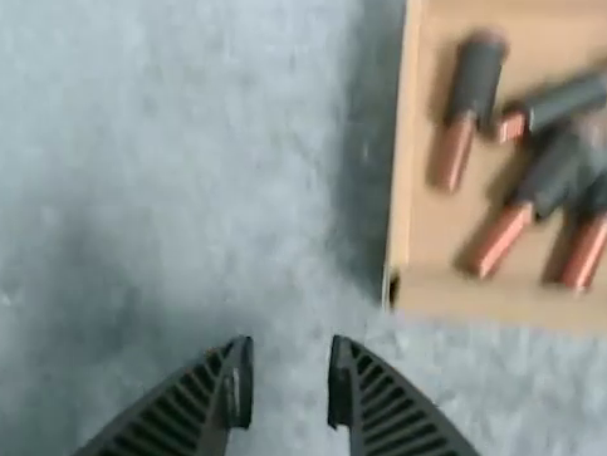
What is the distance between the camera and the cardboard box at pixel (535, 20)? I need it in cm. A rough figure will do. 25
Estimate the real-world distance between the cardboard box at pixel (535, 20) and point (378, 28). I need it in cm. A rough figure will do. 7
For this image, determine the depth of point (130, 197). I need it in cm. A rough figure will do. 22
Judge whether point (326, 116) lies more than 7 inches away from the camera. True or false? True
